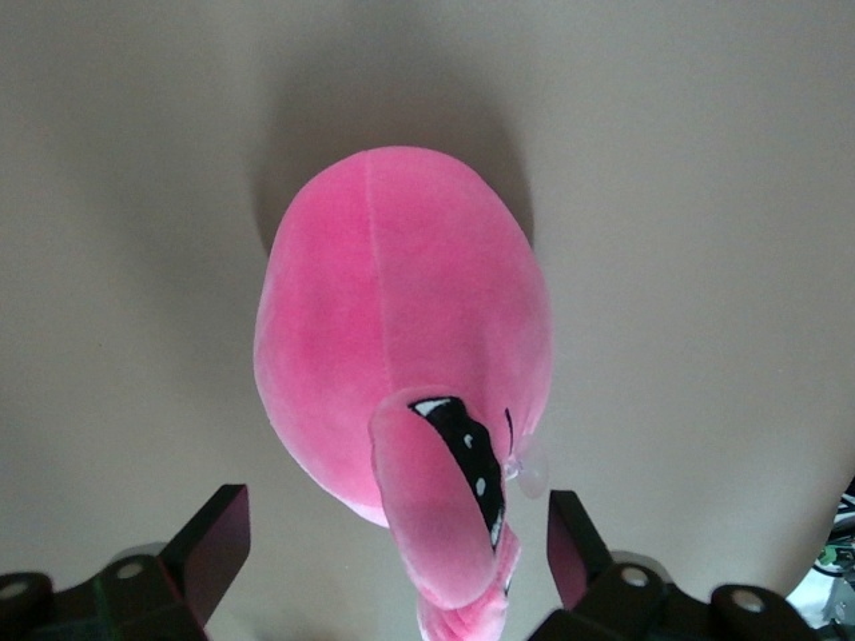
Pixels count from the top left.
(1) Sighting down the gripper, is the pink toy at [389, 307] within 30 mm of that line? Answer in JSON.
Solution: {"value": false}
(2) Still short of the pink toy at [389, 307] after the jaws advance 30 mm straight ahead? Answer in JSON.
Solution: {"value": false}
